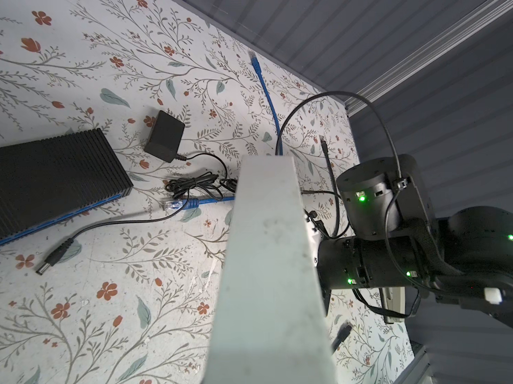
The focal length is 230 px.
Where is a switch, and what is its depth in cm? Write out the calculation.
Location: (21, 186)
Edges: (1, 147), (35, 231)
Size in pixels = √((35 - 1)² + (231 - 147)²) = 91 px
Physical size ≈ 7.0 cm
Distance = focal length × physical size / size in pixels = 230 × 7.0 / 91 = 17.7 cm
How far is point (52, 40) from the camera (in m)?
0.262
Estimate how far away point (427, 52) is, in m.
0.642
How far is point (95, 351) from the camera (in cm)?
21.3
